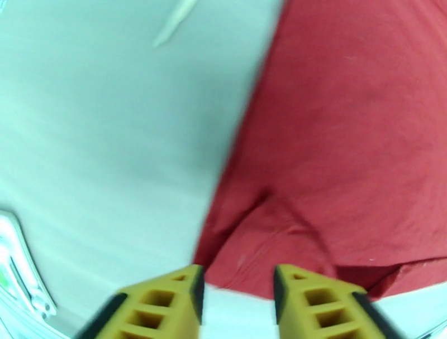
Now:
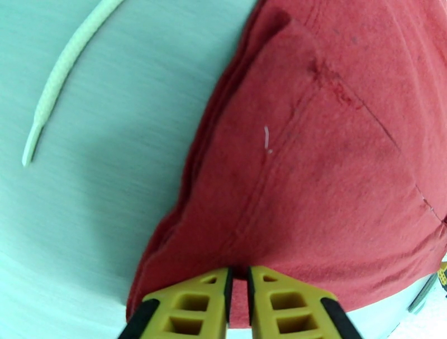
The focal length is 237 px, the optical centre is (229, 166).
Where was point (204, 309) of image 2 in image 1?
on the gripper
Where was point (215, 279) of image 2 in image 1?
on the gripper
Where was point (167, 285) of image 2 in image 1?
on the gripper
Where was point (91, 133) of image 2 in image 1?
[206, 32]
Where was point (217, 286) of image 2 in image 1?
on the gripper
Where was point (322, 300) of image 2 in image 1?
on the gripper
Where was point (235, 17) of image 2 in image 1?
out of view
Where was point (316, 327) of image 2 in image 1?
on the gripper
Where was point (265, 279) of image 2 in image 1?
on the gripper
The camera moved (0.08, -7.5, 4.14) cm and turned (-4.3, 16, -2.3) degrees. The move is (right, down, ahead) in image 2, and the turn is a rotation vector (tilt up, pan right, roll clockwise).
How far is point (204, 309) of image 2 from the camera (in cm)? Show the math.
Same point in image 1: it moves with the camera, so can't triangulate
Depth by eye ≈ 7.0 cm
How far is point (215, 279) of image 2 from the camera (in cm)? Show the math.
Same point in image 1: it moves with the camera, so can't triangulate
Depth by eye ≈ 7.7 cm
